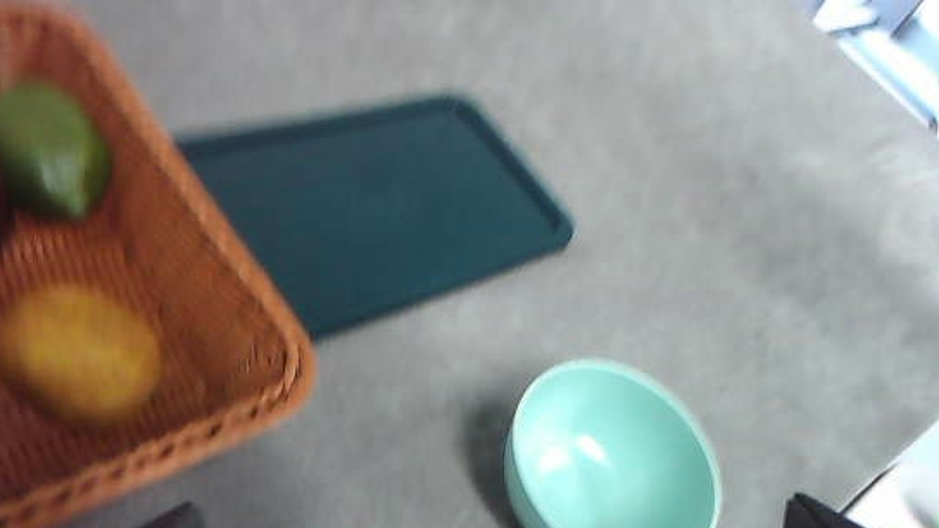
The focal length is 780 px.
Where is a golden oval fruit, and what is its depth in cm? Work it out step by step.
Position in the image: (78, 352)
Edges: (45, 406), (115, 301)
Apparent size = sqrt((115 - 45)**2 + (406 - 301)**2) = 126 px
Physical size ~ 5.5 cm
Distance = focal length * physical size / apparent size = 780 * 5.5 / 126 = 34.0 cm
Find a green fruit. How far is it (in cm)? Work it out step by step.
Position in the image: (42, 149)
Edges: (11, 89), (86, 215)
Apparent size = sqrt((86 - 11)**2 + (215 - 89)**2) = 147 px
Physical size ~ 7.0 cm
Distance = focal length * physical size / apparent size = 780 * 7.0 / 147 = 37.1 cm
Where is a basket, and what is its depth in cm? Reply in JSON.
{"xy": [226, 332], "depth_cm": 38.4}
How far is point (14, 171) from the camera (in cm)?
38.0
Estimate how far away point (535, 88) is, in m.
0.672
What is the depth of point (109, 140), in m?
0.419
